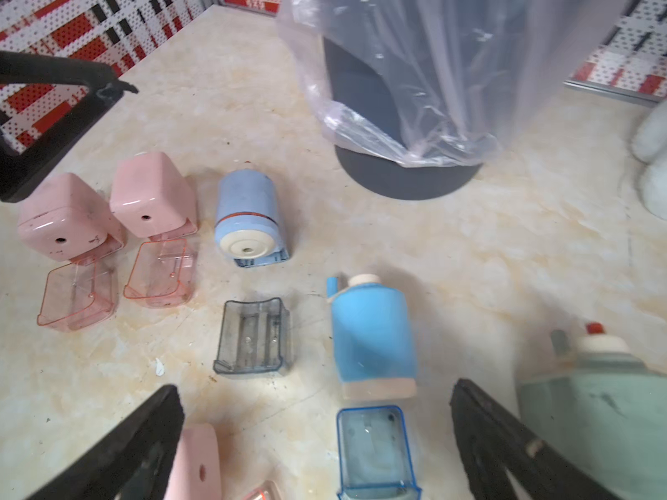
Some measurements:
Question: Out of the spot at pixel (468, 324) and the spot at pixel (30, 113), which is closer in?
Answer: The spot at pixel (468, 324).

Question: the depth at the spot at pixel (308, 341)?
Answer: Around 10.6in.

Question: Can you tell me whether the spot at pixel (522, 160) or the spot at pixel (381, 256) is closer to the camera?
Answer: The spot at pixel (381, 256).

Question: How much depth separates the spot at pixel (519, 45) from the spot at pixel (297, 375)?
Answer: Around 3.7in.

